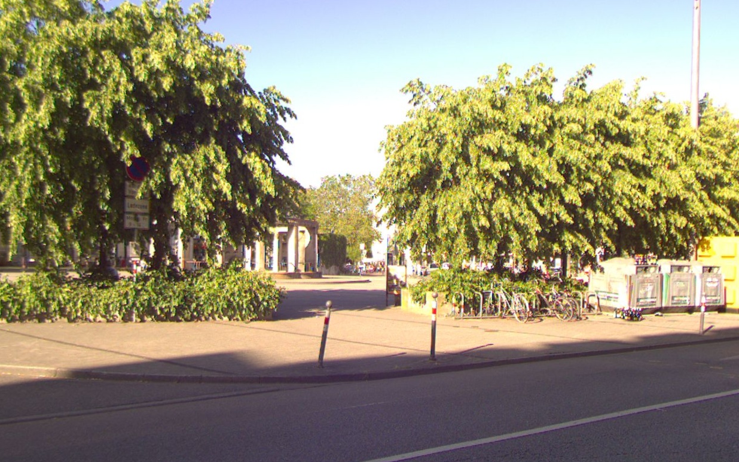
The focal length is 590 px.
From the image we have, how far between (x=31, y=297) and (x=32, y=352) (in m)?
4.39

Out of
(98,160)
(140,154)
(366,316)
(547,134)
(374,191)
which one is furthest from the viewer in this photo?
(374,191)

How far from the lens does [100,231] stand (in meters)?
14.1

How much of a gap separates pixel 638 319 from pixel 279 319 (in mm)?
9243

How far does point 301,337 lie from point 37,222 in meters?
6.54

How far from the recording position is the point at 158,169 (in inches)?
512

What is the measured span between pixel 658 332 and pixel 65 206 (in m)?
13.4

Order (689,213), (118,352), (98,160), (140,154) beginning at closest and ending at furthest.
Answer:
(118,352) → (98,160) → (140,154) → (689,213)

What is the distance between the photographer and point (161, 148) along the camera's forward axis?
1304cm

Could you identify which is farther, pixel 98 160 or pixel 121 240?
pixel 121 240

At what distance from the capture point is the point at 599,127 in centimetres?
1800

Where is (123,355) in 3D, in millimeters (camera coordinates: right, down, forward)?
(-3733, 1815, 8754)

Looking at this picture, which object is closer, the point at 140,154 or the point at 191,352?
the point at 191,352

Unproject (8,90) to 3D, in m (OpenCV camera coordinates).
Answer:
(-7.30, -2.72, 11.80)

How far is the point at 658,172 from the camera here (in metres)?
18.4

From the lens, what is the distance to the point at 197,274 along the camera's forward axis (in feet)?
47.1

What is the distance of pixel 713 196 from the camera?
2066 centimetres

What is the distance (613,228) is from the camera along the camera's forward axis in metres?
18.8

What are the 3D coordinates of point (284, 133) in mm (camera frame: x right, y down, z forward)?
(-2154, -2349, 14886)

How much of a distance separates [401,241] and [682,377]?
10731 mm

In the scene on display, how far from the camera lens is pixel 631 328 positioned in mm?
13847

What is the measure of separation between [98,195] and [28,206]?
4.62 feet

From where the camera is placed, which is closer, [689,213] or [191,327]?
[191,327]
